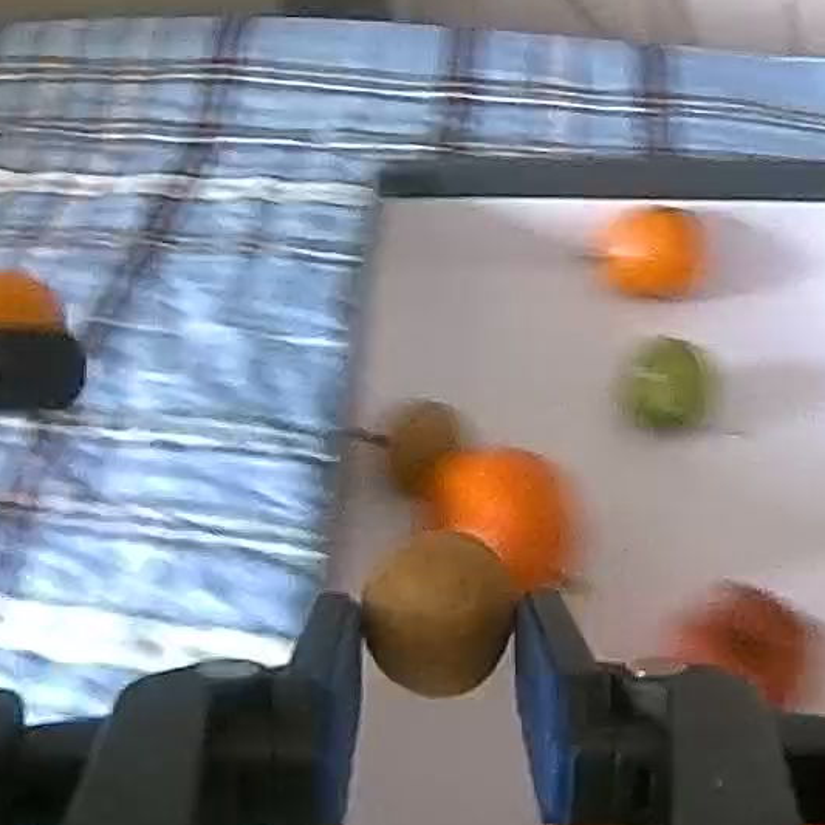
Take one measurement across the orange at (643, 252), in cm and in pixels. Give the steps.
Real size ~ 3.4 cm
Endpoints: (599, 252), (705, 252)
Apparent size = 705 - 599 = 106 px
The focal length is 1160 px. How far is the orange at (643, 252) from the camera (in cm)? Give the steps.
Depth = focal length * real size / apparent size = 1160 * 3.4 / 106 = 37.2 cm
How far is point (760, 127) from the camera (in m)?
0.471
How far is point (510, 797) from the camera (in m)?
0.235
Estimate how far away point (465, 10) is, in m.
0.665
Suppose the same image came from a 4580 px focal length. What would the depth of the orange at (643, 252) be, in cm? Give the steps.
Depth = focal length * real size / apparent size = 4580 * 3.4 / 106 = 146.9 cm
